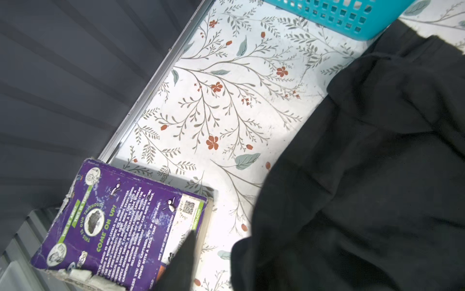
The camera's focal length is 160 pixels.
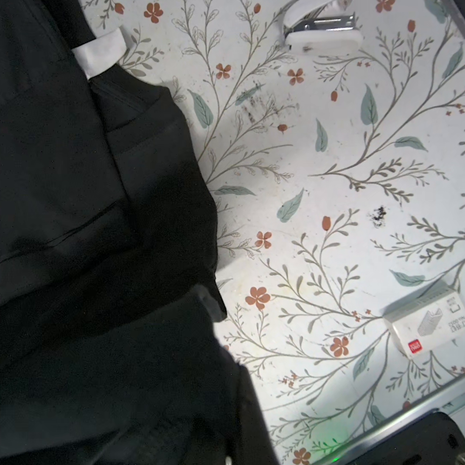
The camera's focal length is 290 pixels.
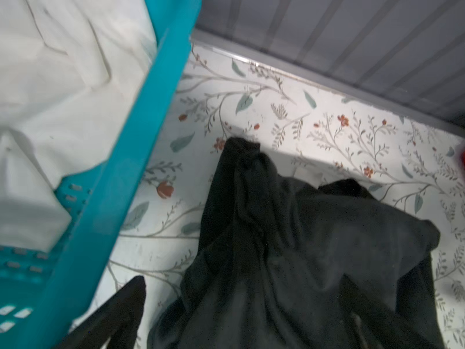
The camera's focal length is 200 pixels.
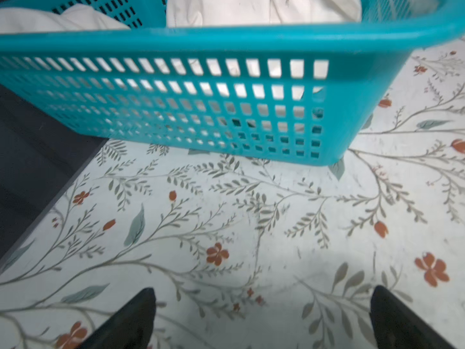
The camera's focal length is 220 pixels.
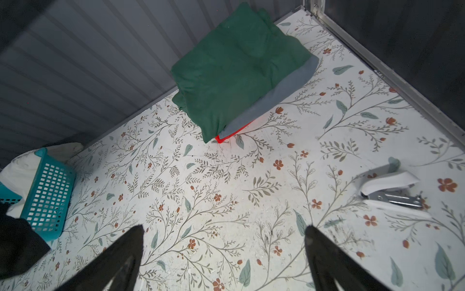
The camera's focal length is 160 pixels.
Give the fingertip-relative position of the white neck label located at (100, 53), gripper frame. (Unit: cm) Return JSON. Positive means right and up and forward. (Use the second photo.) {"right_cm": -11.0, "up_cm": 9.6, "forward_cm": 21.9}
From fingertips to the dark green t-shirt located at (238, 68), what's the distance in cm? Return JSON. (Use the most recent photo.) {"value_cm": 26.0}
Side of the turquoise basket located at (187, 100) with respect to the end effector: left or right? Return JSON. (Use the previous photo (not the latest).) {"value": "left"}
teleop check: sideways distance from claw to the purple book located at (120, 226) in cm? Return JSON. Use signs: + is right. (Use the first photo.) {"right_cm": -13.0}
